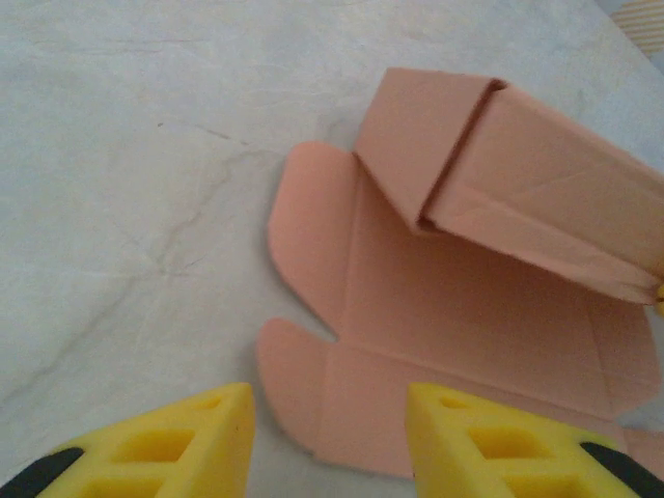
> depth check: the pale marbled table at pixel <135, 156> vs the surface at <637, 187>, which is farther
The pale marbled table at pixel <135, 156>
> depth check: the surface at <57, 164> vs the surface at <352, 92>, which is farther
The surface at <352, 92>
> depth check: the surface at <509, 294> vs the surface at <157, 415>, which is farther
The surface at <509, 294>
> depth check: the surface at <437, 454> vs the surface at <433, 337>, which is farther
The surface at <433, 337>
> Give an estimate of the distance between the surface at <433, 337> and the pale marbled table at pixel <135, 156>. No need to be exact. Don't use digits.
Five inches
